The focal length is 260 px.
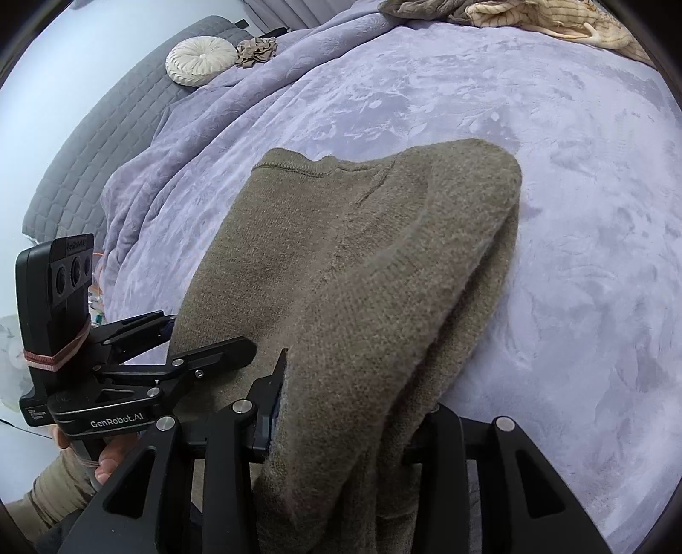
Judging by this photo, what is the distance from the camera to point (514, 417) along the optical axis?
97mm

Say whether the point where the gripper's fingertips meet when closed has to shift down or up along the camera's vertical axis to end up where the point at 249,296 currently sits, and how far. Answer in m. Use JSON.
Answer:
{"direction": "up", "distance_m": 0.033}

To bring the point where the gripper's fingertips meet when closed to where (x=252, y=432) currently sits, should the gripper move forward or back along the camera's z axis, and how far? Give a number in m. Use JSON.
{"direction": "back", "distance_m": 0.059}

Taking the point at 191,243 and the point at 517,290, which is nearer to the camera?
the point at 517,290

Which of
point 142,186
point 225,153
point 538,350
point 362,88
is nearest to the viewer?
point 538,350

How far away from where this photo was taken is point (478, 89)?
19.7 centimetres

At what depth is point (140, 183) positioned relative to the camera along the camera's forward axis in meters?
0.530

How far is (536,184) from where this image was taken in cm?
13.6

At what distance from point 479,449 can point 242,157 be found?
447mm

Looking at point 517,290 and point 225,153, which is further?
point 225,153

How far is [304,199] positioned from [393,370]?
0.151 m

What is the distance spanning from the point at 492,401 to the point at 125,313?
55.4cm

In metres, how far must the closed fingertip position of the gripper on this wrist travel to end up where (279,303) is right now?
0.051

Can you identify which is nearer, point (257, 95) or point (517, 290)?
point (517, 290)

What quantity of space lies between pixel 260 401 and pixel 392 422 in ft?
0.145

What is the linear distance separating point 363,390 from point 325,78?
498 mm

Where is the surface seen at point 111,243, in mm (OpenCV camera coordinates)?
(-604, -129, 509)

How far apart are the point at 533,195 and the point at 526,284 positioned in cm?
7.4

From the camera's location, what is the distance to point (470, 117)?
0.625 feet

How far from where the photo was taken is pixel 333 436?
0.191ft

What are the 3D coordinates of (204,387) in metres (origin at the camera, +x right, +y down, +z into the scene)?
(-0.079, 0.059, 0.138)

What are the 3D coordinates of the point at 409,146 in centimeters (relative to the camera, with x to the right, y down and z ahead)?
(7.1, -13.6, 21.3)

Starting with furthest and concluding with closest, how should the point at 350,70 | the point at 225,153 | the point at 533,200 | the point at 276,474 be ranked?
the point at 225,153
the point at 350,70
the point at 533,200
the point at 276,474

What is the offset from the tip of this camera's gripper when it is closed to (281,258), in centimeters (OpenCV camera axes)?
(-3.5, -5.7, 3.5)

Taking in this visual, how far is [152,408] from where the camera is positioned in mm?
92

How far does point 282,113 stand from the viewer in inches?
14.29

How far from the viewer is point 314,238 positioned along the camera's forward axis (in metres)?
0.163
